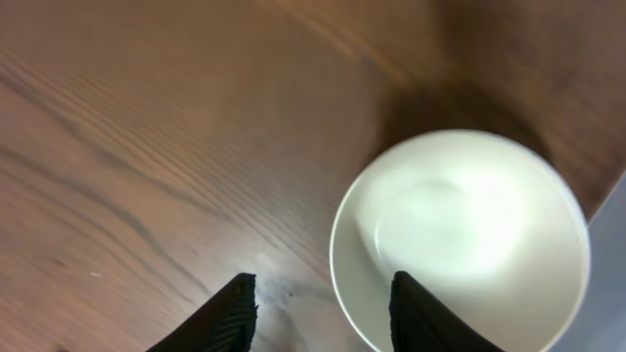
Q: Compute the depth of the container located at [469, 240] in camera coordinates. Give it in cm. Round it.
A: 27 cm
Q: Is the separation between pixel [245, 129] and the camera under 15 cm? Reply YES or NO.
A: NO
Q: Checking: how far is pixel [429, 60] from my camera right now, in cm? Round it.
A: 27 cm
